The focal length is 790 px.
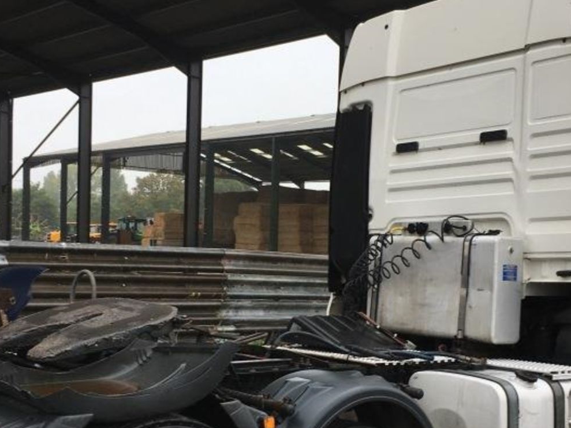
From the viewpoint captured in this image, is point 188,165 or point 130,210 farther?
point 130,210

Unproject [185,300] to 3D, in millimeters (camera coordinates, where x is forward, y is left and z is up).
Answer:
(9083, 1153, -1007)

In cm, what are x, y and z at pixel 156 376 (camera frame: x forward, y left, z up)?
(288, 48, -60)

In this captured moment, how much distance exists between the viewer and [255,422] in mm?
3082

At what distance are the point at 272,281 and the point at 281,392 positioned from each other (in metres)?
6.39

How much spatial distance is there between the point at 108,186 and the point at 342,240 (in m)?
19.7

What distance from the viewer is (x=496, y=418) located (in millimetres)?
3780

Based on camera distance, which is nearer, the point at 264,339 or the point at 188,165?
the point at 264,339

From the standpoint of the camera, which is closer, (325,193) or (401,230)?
(401,230)

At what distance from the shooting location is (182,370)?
292 centimetres

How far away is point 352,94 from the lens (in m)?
5.84

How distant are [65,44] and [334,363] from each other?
11237 millimetres

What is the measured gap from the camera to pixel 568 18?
4.57m

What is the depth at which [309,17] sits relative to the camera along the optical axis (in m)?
11.1

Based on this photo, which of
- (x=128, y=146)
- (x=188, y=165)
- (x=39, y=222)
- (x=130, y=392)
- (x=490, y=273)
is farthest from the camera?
(x=39, y=222)

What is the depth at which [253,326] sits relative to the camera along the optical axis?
9.64 metres

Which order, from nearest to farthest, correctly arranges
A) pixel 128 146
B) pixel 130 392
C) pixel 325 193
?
pixel 130 392, pixel 325 193, pixel 128 146

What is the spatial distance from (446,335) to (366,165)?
1505mm

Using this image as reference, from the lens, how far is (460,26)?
5161 mm

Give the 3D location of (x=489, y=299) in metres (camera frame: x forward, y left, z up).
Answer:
(4.56, -1.18, -0.50)

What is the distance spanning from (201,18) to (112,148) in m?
15.9

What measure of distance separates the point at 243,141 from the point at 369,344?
17546mm

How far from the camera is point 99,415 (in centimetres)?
264
